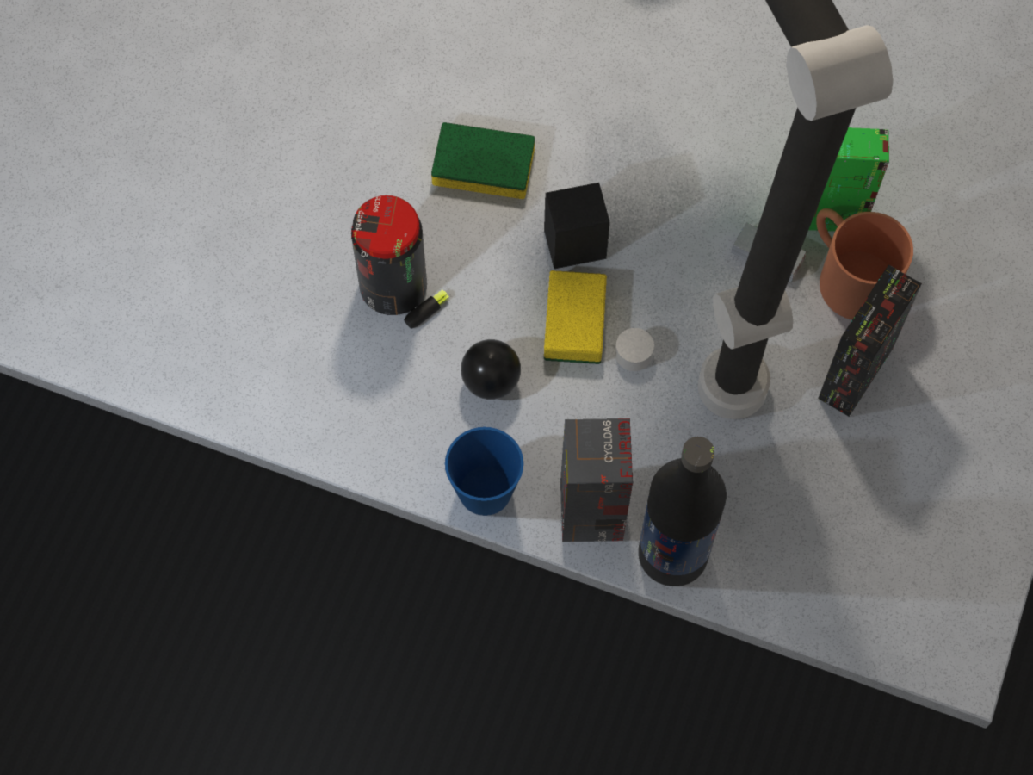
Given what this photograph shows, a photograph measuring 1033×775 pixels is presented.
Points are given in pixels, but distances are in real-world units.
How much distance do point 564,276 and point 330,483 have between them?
0.350 metres

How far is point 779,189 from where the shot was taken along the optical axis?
1.684 metres

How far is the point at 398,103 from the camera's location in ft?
7.558

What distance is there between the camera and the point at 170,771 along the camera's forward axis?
260.4 centimetres

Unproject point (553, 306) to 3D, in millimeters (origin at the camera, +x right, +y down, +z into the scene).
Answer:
(42, -90, 2165)

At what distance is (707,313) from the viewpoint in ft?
7.205

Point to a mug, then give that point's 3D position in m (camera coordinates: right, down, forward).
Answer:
(860, 257), at (0.395, -0.150, 2.221)

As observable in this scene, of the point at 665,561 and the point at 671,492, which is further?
the point at 665,561

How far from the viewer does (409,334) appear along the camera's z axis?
2.185 m

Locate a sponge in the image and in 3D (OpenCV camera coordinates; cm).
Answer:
[483, 160], at (-3.8, -26.3, 224.2)

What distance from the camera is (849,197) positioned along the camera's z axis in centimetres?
216.3

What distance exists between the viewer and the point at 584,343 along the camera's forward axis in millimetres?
2147

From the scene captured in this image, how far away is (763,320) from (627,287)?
297 millimetres

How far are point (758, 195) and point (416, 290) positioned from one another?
1.388 feet

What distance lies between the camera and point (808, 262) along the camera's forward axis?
2.223 meters

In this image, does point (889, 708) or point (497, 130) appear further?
point (889, 708)

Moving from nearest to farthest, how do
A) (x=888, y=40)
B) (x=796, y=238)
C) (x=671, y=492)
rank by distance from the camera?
(x=796, y=238), (x=671, y=492), (x=888, y=40)

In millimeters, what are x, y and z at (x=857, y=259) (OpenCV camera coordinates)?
(392, -147, 2220)

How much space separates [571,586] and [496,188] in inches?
27.58
